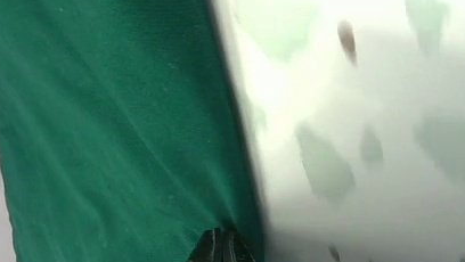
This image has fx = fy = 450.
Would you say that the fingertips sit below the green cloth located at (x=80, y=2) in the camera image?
Yes.

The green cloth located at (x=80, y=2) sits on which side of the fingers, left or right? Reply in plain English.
For alignment with the green cloth located at (x=80, y=2), the direction of travel is left.

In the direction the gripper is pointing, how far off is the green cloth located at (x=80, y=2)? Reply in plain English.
The along-axis distance from the fingertips to the green cloth located at (x=80, y=2) works out to 1.6 inches.

